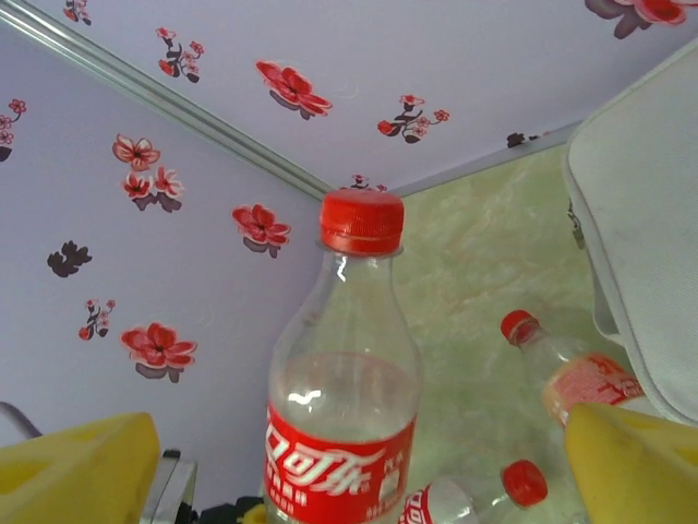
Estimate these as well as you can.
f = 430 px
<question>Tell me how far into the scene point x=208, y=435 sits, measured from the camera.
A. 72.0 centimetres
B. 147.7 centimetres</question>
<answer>A</answer>
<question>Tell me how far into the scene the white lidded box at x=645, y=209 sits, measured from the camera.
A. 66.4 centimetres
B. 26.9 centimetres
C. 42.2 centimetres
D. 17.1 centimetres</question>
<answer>B</answer>
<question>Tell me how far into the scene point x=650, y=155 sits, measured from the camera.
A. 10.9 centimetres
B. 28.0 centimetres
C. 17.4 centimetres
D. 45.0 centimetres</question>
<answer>B</answer>
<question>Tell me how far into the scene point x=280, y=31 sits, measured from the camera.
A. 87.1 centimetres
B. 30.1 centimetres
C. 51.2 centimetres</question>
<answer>C</answer>
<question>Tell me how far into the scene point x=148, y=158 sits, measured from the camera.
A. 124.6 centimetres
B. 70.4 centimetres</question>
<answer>B</answer>
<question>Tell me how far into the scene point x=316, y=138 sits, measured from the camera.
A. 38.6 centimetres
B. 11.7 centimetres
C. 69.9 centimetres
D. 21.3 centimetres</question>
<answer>C</answer>
